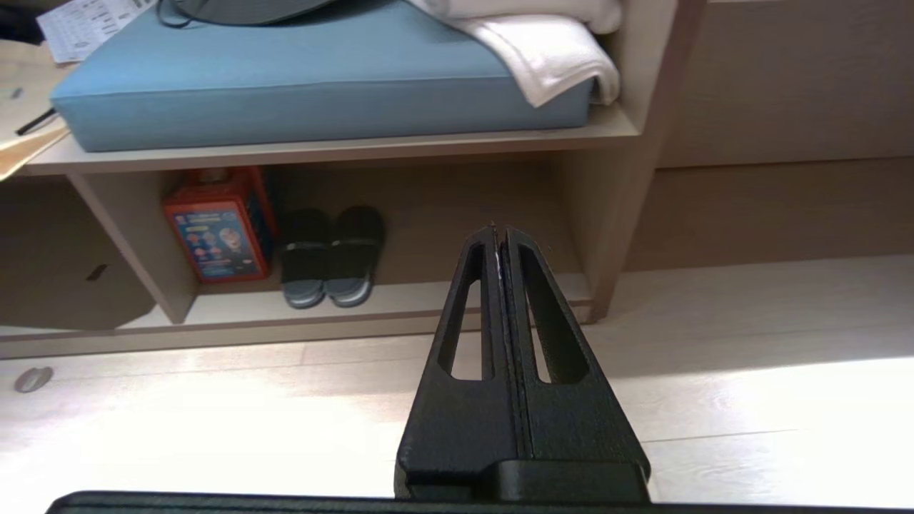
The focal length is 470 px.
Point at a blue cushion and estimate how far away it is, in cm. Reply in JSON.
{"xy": [360, 72], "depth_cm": 61.2}
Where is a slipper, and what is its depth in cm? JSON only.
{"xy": [357, 245], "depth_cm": 96.9}
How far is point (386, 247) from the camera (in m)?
1.01
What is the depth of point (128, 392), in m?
0.85
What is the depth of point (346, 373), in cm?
87.5
